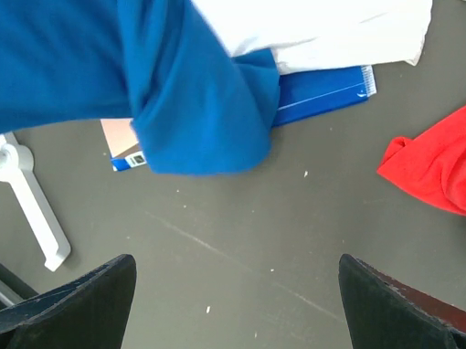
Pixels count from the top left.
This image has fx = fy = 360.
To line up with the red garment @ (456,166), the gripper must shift right.
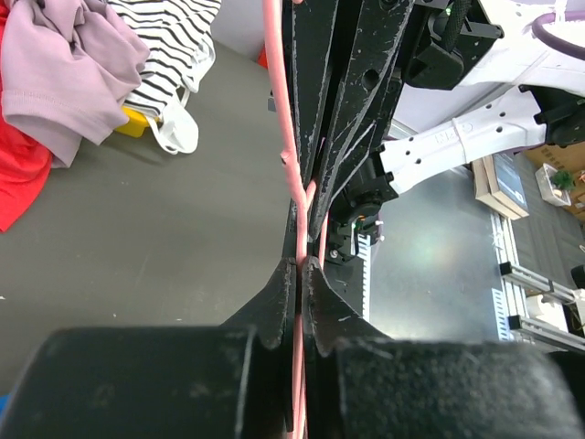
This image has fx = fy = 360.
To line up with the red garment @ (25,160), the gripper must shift left.
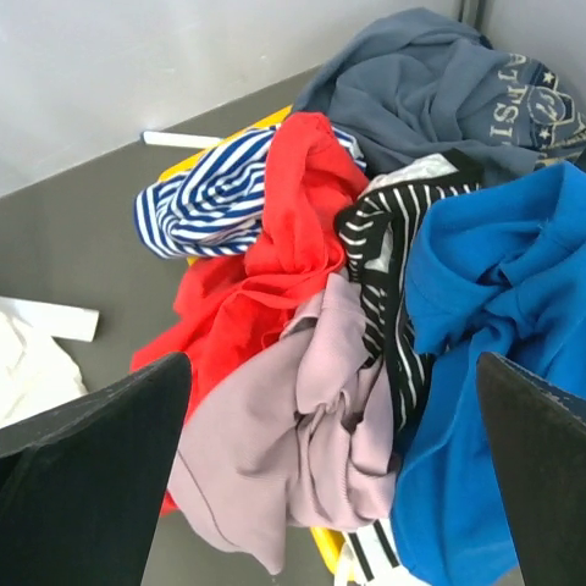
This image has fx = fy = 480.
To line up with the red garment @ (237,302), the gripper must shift left.
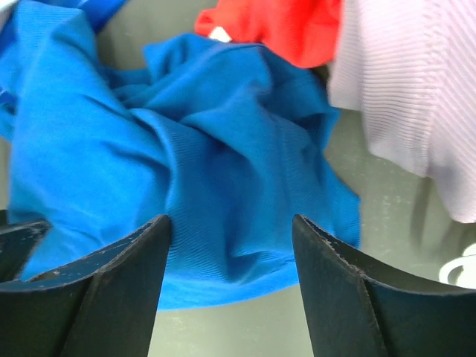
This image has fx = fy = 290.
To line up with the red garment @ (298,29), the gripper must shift right.
